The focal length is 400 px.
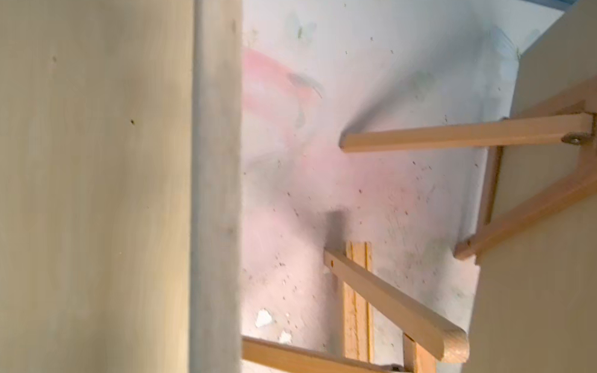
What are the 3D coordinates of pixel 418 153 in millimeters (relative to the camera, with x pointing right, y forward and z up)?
(157, 614, 41)

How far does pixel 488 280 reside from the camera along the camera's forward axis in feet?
1.766

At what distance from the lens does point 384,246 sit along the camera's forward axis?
57.0 centimetres

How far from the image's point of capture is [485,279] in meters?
0.542

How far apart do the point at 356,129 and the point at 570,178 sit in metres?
0.227

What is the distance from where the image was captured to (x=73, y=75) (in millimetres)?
399

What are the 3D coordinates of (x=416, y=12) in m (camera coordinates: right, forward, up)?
(0.158, 0.638, 0.231)

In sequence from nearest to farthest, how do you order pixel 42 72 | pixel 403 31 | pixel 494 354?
pixel 42 72 < pixel 494 354 < pixel 403 31

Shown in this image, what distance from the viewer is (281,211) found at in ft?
1.648

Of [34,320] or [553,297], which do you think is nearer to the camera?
[34,320]

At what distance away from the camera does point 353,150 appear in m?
0.545

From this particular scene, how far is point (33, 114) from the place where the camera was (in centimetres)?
37.5

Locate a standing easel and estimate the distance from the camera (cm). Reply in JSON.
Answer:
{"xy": [550, 134], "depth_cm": 42.3}

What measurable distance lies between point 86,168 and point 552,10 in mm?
761

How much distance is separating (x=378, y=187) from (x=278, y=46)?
0.718 feet

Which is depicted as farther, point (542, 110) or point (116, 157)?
point (542, 110)

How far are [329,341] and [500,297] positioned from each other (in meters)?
0.192

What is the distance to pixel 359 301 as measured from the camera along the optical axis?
18.89 inches
